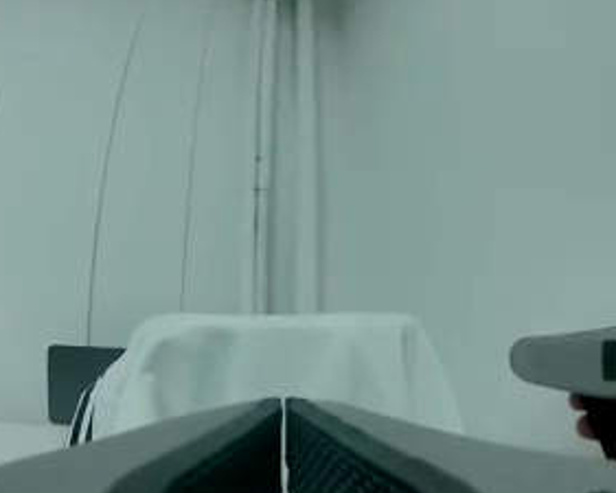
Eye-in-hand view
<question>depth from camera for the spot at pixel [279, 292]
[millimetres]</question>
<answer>1216 millimetres</answer>
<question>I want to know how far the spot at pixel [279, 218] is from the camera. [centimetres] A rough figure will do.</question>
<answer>126 centimetres</answer>
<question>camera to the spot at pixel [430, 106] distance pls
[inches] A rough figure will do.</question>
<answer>41 inches</answer>
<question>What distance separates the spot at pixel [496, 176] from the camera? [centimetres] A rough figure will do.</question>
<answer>82 centimetres</answer>
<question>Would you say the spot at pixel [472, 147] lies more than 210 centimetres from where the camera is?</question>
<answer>No</answer>
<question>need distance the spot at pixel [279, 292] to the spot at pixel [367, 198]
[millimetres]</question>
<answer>519 millimetres</answer>
